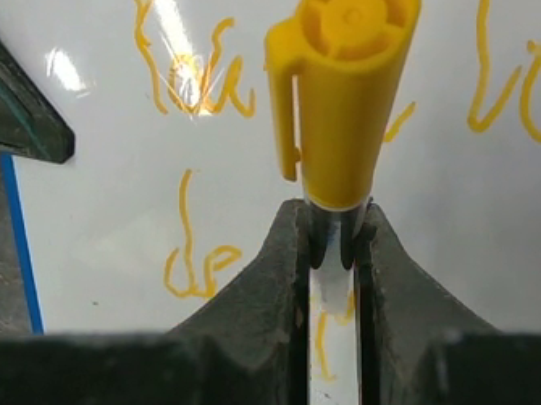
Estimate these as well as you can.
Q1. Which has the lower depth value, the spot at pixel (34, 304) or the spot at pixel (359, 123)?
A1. The spot at pixel (359, 123) is closer.

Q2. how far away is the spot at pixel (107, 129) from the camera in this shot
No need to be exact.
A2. About 241mm.

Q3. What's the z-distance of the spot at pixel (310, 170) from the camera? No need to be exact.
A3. It's 90mm away.

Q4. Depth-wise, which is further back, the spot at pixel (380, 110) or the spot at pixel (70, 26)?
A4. The spot at pixel (70, 26), it's more distant.

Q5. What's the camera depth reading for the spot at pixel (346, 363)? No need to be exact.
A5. Maybe 227mm.

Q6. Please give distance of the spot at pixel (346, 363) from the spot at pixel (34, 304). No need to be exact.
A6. The distance is about 146mm.

